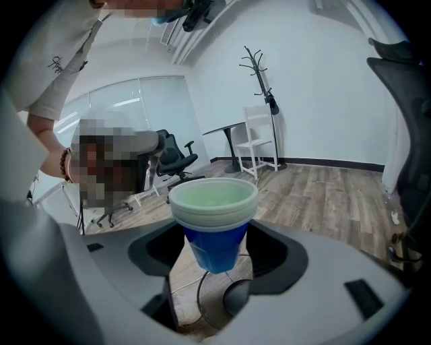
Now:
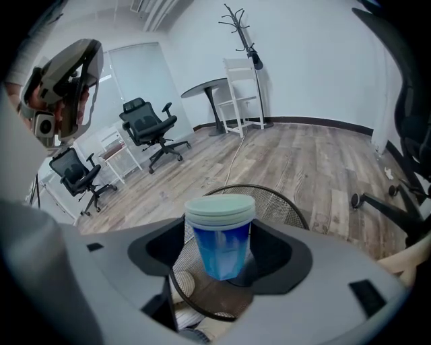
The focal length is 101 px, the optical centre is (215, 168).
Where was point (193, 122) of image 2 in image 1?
[211, 155]
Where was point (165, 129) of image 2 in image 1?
[186, 165]
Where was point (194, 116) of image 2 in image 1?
[212, 149]
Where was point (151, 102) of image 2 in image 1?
[175, 135]
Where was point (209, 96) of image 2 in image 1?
[228, 136]
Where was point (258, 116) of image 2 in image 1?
[272, 156]
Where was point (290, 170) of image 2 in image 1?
[297, 223]
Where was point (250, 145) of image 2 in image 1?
[263, 191]
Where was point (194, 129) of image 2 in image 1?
[211, 160]
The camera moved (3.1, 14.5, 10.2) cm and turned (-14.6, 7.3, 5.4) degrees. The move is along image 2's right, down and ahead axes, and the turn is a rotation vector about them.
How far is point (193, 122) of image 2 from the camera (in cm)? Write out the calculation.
Match in image 1: (211, 155)
Lens distortion: small
Without the rotation = (211, 155) rotated by (14.6, -7.3, -5.4) degrees = (195, 128)
Shift in y = 128 - 122 = 6 px, too small to triangulate
Depth ≈ 237.5 cm
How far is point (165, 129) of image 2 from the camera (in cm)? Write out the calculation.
Match in image 1: (186, 165)
Lens distortion: too large to triangulate
Depth ≈ 100.3 cm
